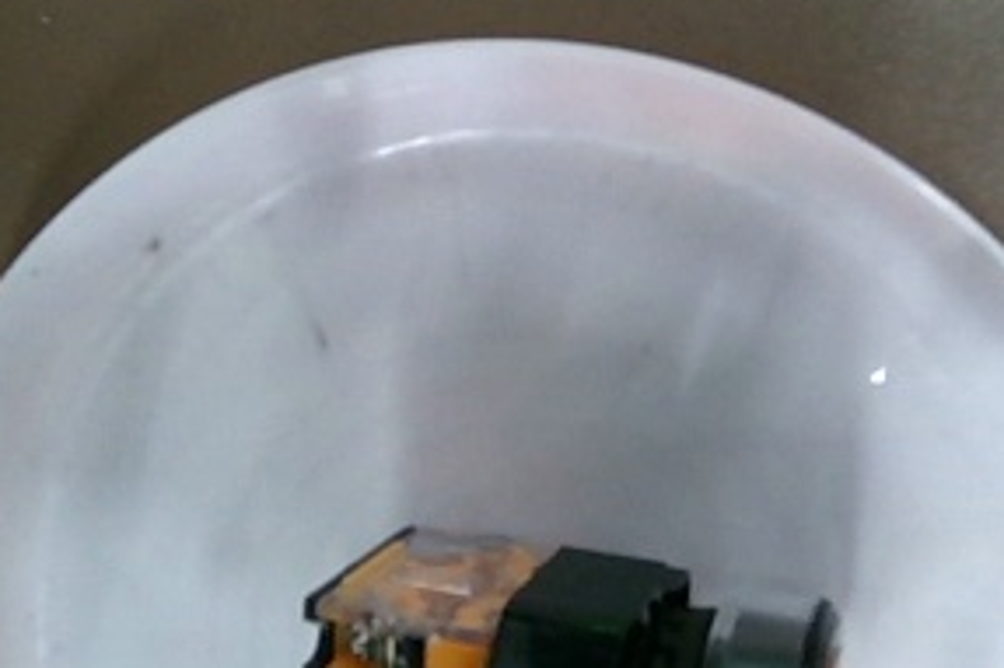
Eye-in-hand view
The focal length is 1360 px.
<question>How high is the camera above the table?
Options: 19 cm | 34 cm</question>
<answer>19 cm</answer>
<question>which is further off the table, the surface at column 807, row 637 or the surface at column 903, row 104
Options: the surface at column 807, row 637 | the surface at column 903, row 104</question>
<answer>the surface at column 807, row 637</answer>
